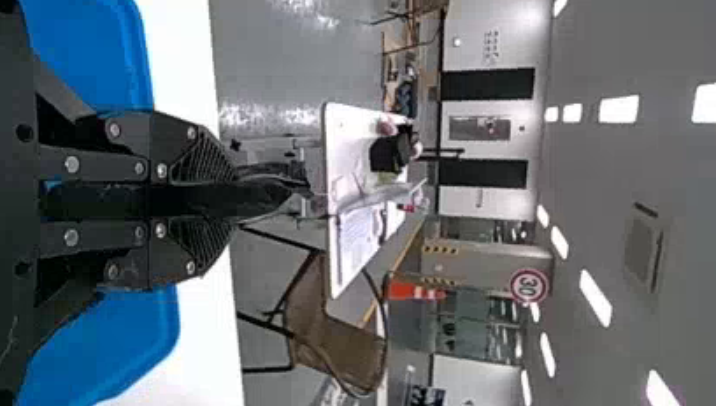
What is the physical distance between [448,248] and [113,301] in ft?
24.69

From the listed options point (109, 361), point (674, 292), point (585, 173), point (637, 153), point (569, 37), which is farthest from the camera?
point (569, 37)

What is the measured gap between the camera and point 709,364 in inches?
103.74

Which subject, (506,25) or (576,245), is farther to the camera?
(506,25)

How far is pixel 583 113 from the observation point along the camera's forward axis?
18.747 feet

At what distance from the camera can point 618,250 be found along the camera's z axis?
164.90 inches

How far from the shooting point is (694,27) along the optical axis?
2.98 meters

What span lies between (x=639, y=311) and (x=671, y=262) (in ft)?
2.51

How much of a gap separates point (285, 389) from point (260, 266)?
1.05 meters

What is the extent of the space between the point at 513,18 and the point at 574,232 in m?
5.33

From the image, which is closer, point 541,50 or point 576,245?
point 576,245

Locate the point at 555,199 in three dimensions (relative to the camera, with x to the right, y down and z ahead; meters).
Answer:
(3.795, -0.068, 7.292)

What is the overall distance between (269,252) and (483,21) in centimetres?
852.8

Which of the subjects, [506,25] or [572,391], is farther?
[506,25]

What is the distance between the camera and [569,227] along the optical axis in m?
6.21

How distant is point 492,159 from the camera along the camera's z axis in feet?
29.76

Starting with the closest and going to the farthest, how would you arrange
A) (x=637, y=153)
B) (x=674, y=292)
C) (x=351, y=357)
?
(x=351, y=357) → (x=674, y=292) → (x=637, y=153)

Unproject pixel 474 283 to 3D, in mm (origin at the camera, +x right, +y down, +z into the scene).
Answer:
(2294, 1593, 7491)

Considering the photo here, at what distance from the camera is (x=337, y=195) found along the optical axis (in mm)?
1175

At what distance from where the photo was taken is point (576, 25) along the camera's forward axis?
6.32 m

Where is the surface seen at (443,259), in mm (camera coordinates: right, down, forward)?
(1692, 1121, 7591)

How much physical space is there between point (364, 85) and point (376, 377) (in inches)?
112.02

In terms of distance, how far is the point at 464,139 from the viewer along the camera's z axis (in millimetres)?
9181
